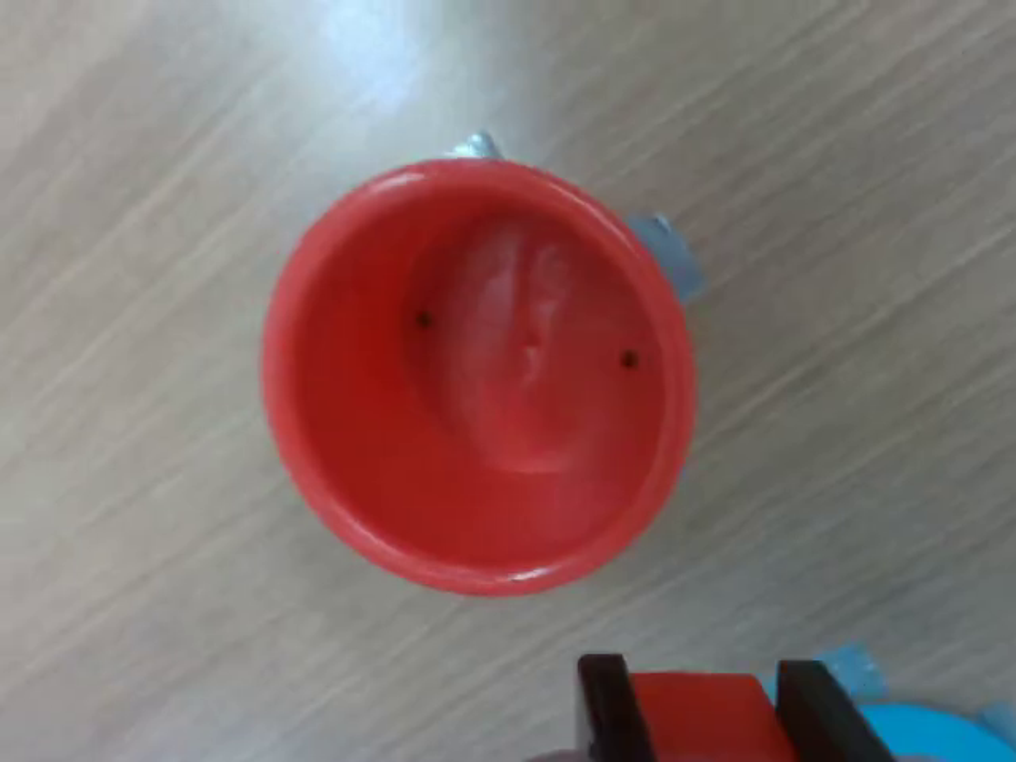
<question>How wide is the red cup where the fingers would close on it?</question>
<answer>9.4 centimeters</answer>
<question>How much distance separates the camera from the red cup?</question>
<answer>27.7 centimeters</answer>
